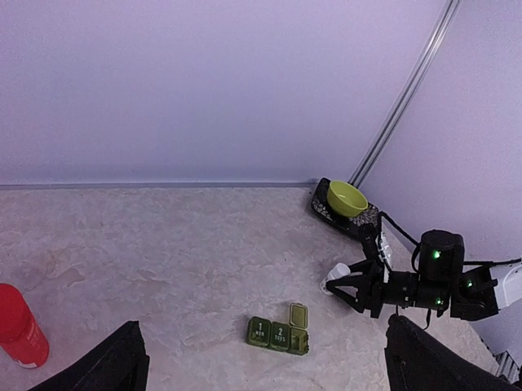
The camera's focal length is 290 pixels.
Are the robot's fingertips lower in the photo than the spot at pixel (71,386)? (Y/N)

N

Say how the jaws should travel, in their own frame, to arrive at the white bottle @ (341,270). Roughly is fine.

14 centimetres right / 24 centimetres down / 30 centimetres forward

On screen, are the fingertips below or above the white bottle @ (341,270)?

below

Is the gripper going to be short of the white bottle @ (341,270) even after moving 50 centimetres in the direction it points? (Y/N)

N

